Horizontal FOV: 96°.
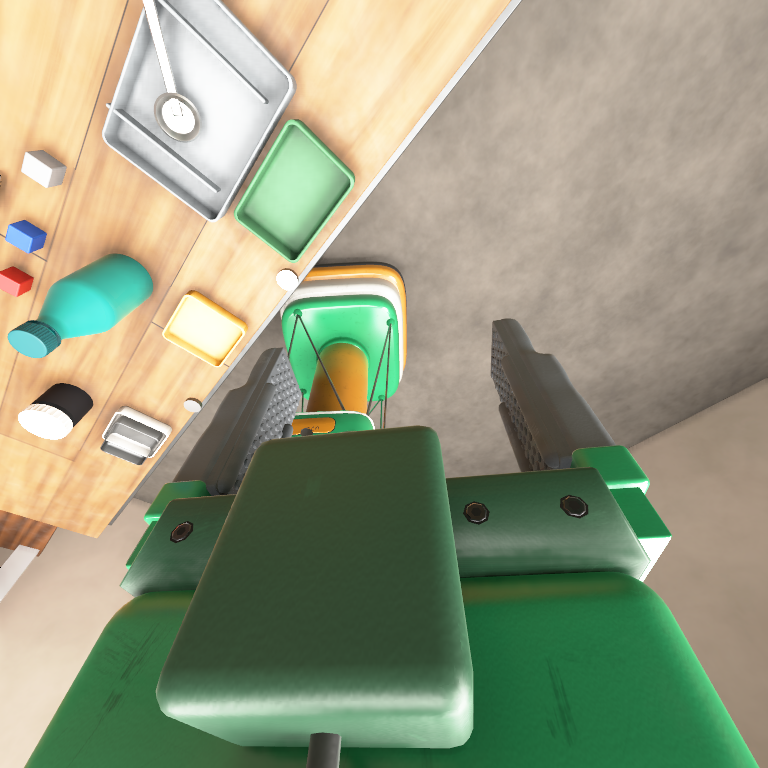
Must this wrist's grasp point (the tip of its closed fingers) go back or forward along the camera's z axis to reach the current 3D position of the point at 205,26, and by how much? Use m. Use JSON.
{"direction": "forward", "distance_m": 0.178}

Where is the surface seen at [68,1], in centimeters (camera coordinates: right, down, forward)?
(-29.9, -36.2, 32.6)

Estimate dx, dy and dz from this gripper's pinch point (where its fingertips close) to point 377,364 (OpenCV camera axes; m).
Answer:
(-0.025, -0.057, 1.045)

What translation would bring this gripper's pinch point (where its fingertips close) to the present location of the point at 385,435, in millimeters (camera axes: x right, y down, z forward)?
(-2, 19, -103)

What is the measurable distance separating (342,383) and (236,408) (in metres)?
0.830

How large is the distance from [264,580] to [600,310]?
1686mm

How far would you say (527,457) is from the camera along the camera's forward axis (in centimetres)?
11.2

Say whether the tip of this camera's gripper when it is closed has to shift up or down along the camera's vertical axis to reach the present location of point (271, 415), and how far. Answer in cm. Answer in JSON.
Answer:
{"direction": "down", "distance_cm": 2.3}

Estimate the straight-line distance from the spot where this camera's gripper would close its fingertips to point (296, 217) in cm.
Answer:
36.8

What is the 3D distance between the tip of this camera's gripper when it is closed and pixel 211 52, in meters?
0.390

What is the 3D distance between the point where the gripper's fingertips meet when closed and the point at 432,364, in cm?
143.6

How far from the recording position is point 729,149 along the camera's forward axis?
1084 mm

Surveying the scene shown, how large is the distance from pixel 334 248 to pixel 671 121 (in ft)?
3.633

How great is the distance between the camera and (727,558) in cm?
144.3

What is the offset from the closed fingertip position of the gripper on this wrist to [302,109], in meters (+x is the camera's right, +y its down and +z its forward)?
(-0.092, -0.291, 0.221)

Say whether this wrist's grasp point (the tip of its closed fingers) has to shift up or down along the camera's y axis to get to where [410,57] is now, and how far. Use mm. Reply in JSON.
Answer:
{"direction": "up", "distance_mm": 326}

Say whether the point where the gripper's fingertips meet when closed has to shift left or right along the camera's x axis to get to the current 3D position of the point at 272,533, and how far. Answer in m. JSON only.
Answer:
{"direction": "left", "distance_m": 0.017}

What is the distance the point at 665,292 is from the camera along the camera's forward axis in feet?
4.523

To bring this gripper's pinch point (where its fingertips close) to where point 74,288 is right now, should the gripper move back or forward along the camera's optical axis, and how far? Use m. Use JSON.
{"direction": "forward", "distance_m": 0.231}

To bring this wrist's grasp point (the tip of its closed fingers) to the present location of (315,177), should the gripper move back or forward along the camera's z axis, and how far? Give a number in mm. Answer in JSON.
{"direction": "forward", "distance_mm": 258}
